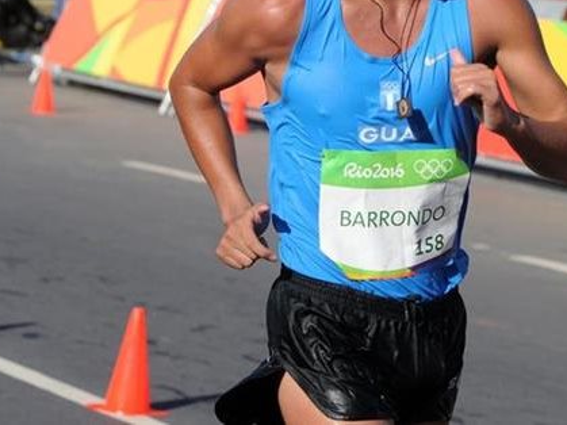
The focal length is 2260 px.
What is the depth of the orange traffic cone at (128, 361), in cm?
782.0
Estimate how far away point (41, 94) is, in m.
17.56
